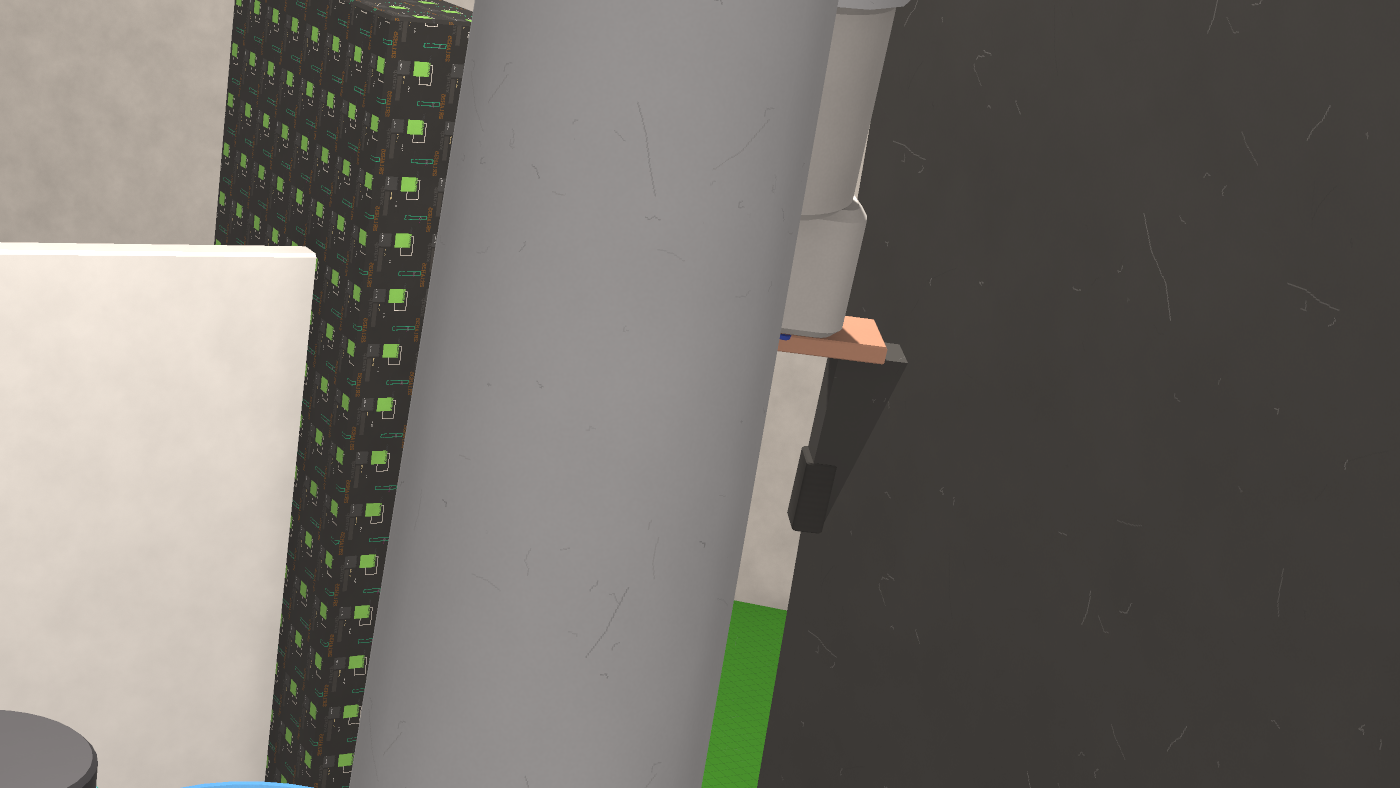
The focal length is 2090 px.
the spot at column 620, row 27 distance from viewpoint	1.2ft
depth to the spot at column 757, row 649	11.6ft
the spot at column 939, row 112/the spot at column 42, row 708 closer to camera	the spot at column 939, row 112
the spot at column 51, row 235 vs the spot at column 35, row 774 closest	the spot at column 35, row 774
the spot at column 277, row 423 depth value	7.7ft
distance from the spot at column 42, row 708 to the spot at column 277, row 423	1.3ft
